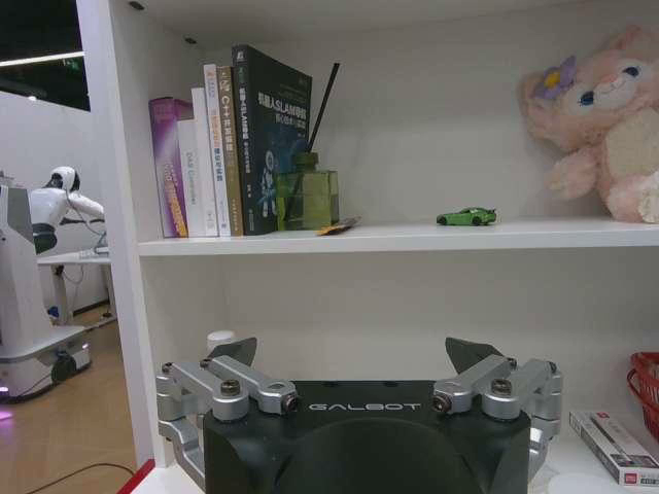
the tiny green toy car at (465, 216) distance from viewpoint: 56.2 centimeters
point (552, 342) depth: 70.1 centimeters
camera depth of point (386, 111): 69.9 centimeters
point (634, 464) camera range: 54.0 centimeters
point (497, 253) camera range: 69.4 centimeters
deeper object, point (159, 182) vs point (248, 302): point (248, 302)
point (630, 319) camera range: 67.1 centimeters
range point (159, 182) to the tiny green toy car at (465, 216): 45.1 centimeters
